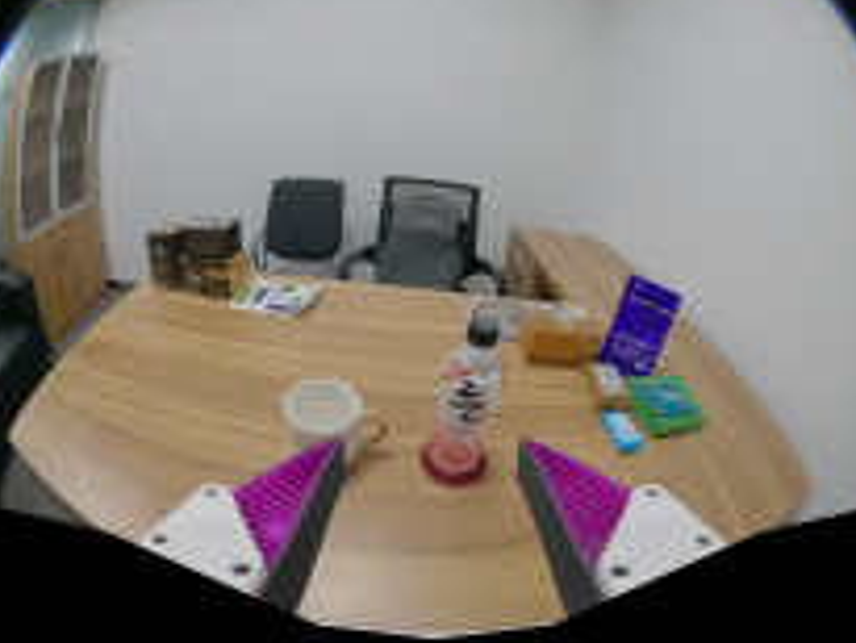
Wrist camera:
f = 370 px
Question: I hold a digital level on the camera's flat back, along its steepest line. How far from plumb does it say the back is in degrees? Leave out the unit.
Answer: 30

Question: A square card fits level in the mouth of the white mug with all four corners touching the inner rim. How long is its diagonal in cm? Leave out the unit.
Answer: 8.3

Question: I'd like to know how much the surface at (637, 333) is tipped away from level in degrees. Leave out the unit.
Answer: 82

